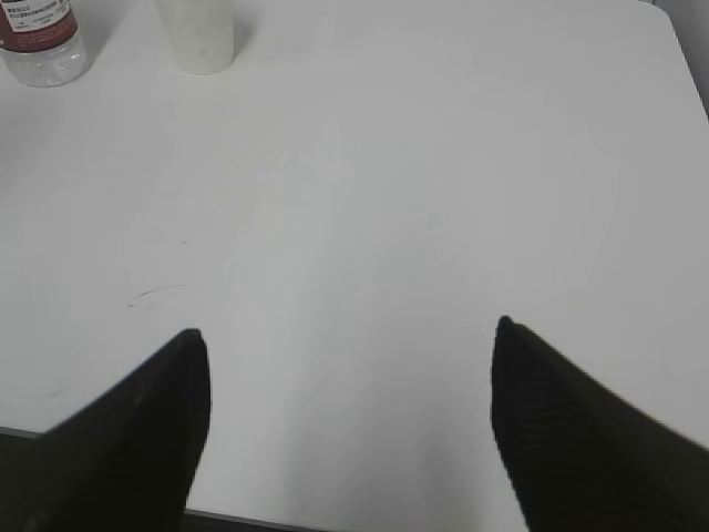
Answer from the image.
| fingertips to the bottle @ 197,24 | left: 12.0 cm / up: 5.2 cm / forward: 39.1 cm |
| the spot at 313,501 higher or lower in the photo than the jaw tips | lower |
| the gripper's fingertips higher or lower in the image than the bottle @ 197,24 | lower |
